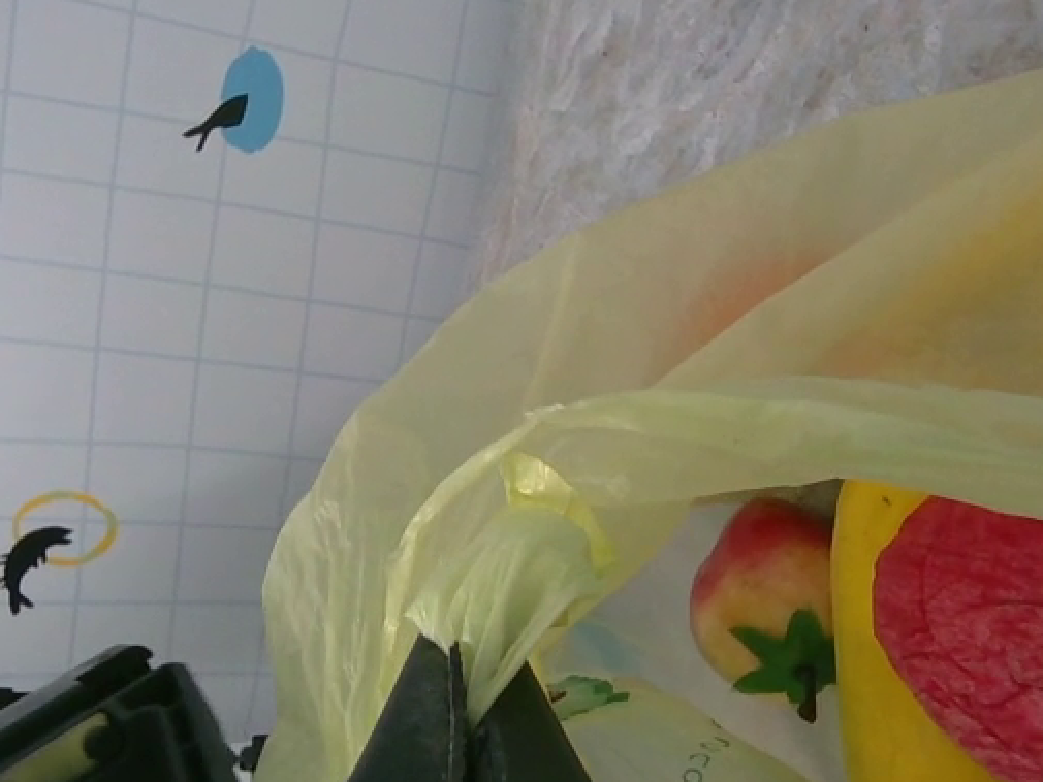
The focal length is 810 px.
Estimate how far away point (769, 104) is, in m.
0.338
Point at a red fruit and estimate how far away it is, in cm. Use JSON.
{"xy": [982, 591], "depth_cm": 14.3}
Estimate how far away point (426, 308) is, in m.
0.741
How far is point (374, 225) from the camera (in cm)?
71.5
